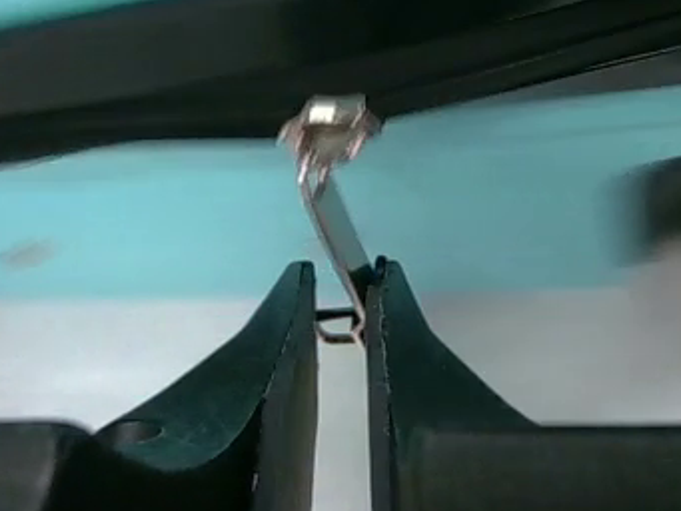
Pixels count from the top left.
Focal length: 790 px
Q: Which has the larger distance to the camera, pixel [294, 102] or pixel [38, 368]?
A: pixel [38, 368]
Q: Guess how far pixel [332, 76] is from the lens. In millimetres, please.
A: 129 millimetres
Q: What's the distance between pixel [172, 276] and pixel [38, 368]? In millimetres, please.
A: 57 millimetres
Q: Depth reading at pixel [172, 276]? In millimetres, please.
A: 232 millimetres
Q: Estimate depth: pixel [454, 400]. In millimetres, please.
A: 83 millimetres
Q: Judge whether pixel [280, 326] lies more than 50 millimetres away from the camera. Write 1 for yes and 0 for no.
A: 1
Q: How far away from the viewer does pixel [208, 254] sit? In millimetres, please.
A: 216 millimetres
